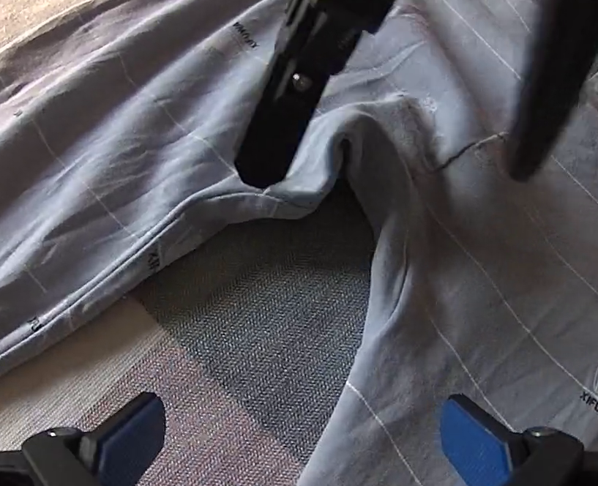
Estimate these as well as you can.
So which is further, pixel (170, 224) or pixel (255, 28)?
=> pixel (255, 28)
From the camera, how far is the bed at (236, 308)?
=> 20.7 centimetres
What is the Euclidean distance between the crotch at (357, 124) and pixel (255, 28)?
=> 9.4 centimetres
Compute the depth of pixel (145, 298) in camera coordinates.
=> 20.4 centimetres
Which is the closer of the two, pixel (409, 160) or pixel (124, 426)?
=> pixel (124, 426)
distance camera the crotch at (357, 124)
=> 22.1 centimetres
